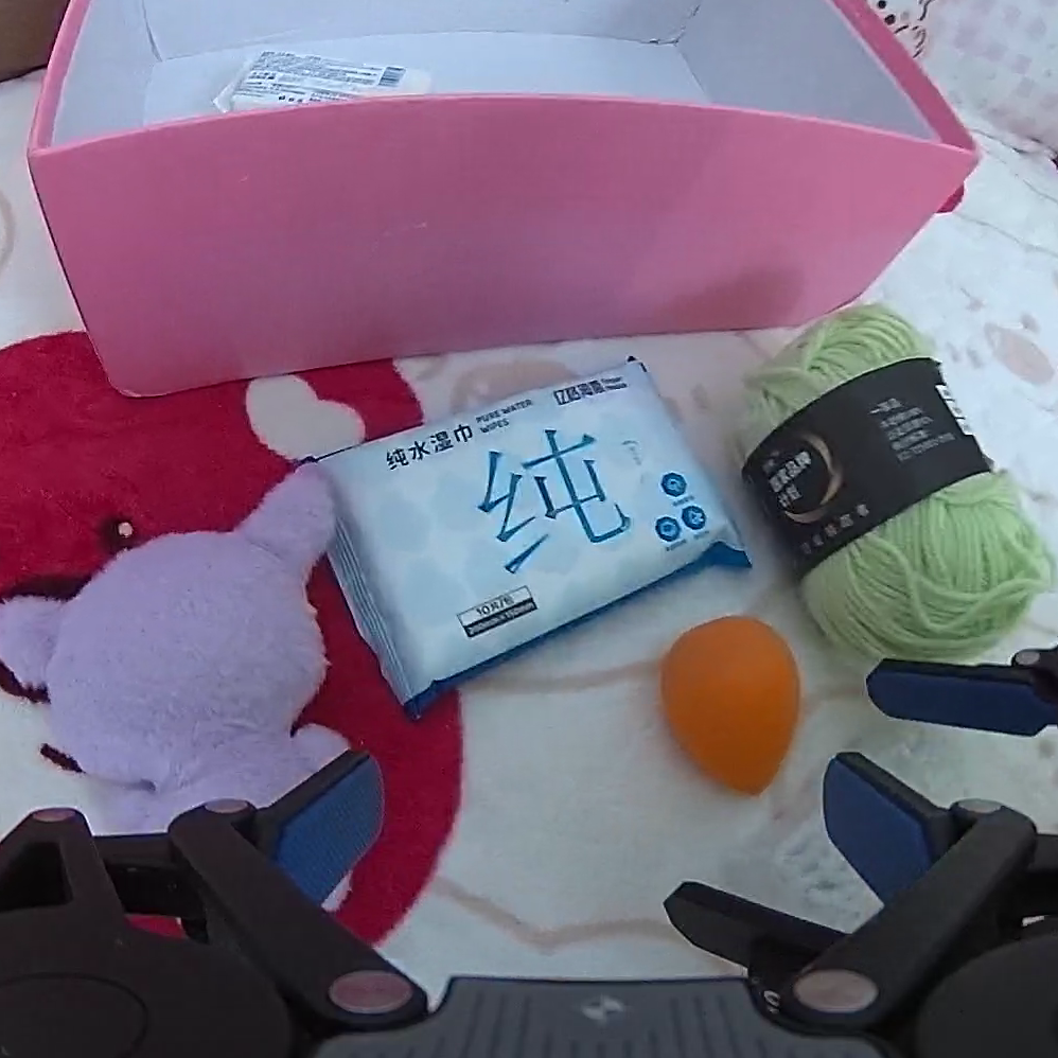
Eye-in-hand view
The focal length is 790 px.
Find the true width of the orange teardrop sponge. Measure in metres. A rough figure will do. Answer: 0.04 m.
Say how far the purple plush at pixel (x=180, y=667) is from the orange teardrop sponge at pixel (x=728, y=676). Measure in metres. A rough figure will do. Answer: 0.14 m.
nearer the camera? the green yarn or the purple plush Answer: The purple plush.
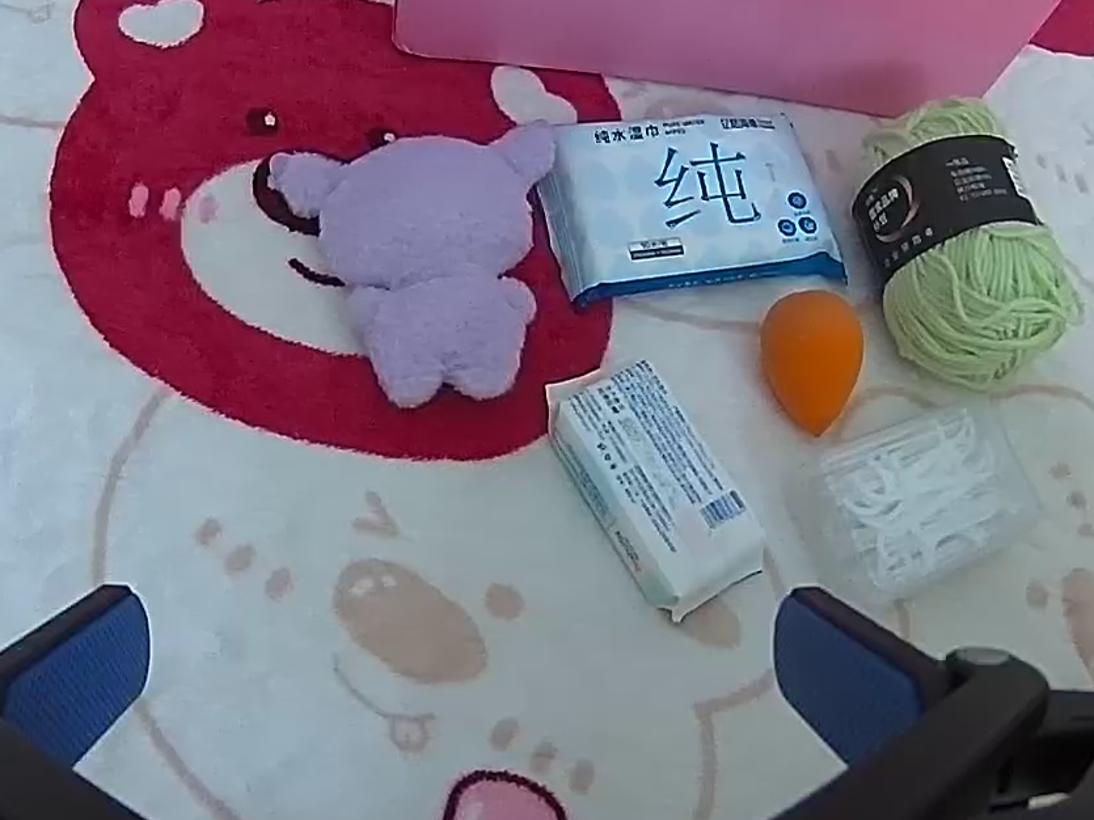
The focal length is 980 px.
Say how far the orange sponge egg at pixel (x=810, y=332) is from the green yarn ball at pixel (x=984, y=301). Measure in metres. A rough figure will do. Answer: 0.07 m.
